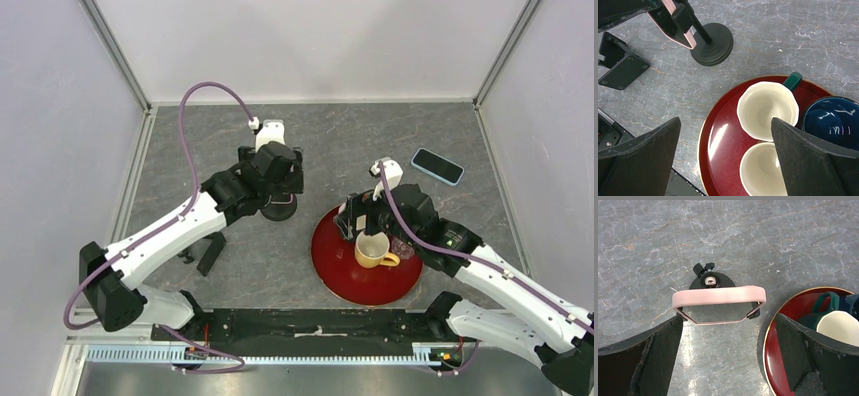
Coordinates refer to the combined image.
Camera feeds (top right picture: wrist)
How far do the fingertips need to slide left or right to match up with the glossy red round tray located at (721, 139)?
1.2 cm left
How far forward of the tool tip is the glossy red round tray located at (721, 139), along the tool axis?
A) 7.5 cm
B) 14.6 cm
C) 3.8 cm
A) 7.5 cm
